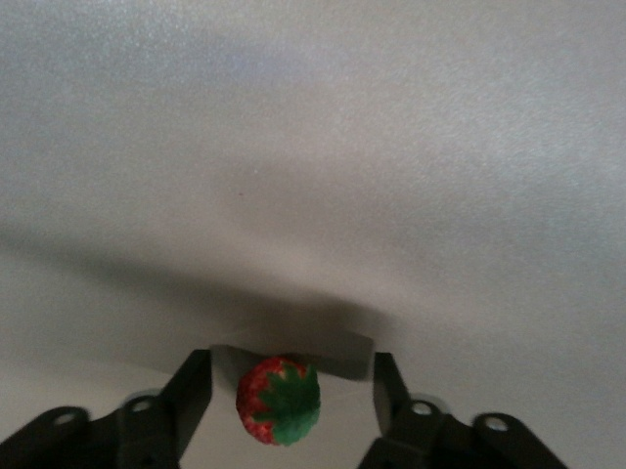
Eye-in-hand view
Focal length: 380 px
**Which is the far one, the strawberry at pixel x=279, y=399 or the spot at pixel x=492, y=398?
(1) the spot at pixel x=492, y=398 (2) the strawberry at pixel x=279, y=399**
1

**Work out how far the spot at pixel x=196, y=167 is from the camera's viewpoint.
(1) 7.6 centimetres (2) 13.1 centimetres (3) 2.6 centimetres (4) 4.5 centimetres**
2

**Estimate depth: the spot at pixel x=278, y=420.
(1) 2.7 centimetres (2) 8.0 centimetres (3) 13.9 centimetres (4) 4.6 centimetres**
3

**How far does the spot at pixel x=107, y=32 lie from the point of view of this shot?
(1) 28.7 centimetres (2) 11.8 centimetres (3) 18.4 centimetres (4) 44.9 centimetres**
2

